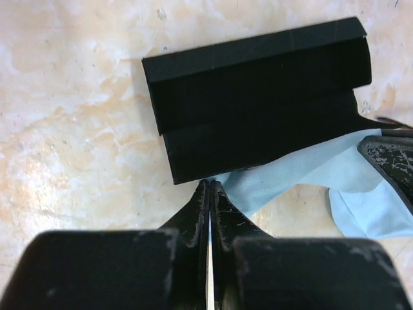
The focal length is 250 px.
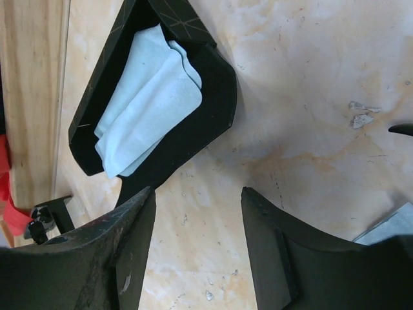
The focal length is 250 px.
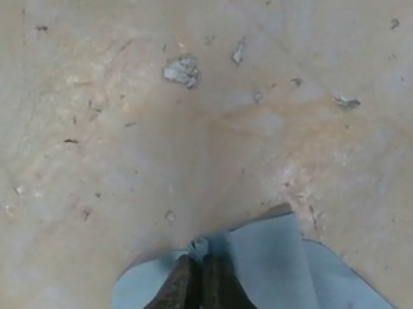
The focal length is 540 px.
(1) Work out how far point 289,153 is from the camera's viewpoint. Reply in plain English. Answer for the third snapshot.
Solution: The scene depth at point 289,153 is 5.6 in.
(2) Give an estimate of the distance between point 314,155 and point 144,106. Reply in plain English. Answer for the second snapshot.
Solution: The real-world distance between point 314,155 and point 144,106 is approximately 4.7 in.
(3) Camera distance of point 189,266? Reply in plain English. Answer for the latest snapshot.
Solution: The depth of point 189,266 is 5.1 in.
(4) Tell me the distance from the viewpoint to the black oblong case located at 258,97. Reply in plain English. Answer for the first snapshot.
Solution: The camera sees the black oblong case located at 258,97 at a depth of 7.7 in.
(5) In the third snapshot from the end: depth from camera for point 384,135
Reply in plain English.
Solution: In camera coordinates, point 384,135 has a depth of 5.3 in.
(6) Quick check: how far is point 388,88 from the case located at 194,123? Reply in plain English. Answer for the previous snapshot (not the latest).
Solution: A string stretched from point 388,88 to the case located at 194,123 would measure 4.0 in.
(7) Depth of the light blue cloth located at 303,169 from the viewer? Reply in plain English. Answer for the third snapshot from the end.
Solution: In camera coordinates, the light blue cloth located at 303,169 has a depth of 6.1 in.
